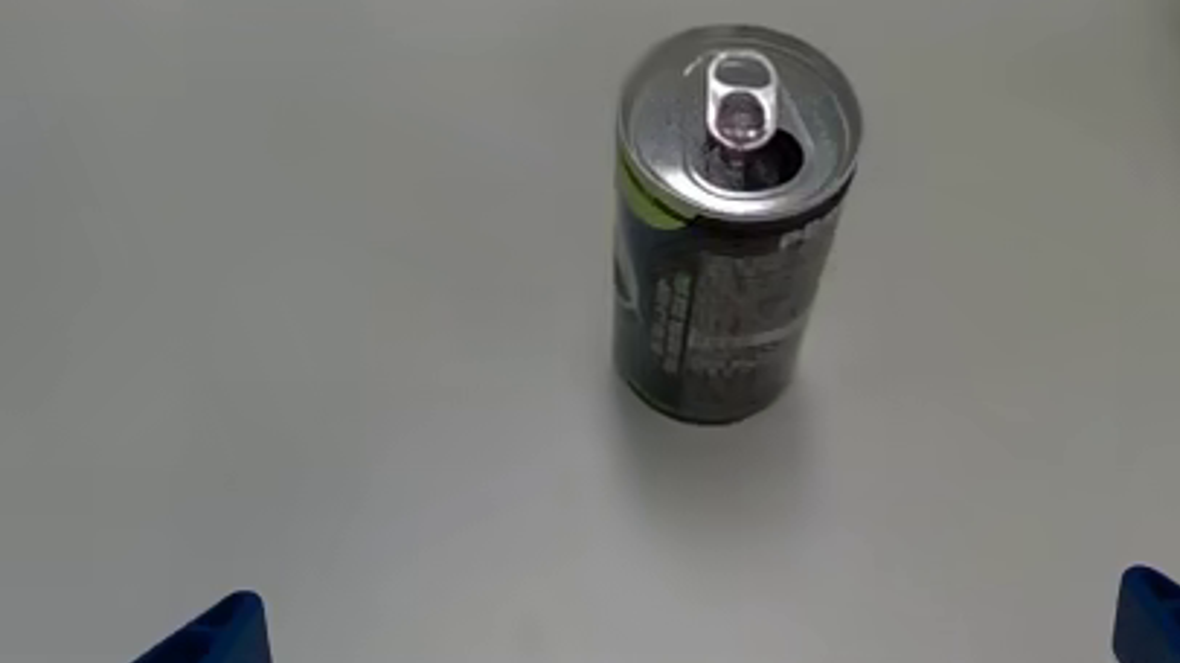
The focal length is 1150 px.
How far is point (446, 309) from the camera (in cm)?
31.5
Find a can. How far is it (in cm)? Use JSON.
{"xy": [733, 181], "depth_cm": 23.1}
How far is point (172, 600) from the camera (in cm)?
26.5
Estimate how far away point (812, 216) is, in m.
0.231
